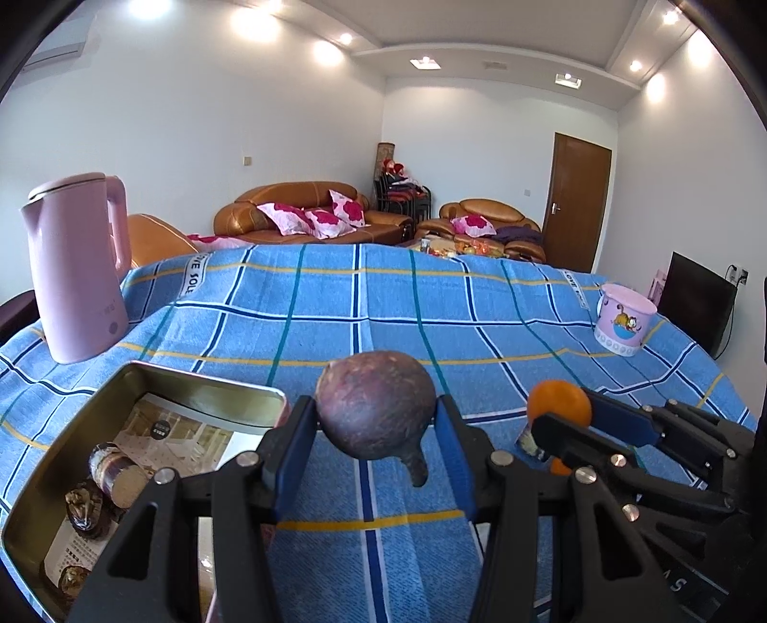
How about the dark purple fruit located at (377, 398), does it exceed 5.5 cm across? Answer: No.
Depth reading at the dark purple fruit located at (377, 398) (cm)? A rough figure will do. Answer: The depth is 10 cm.
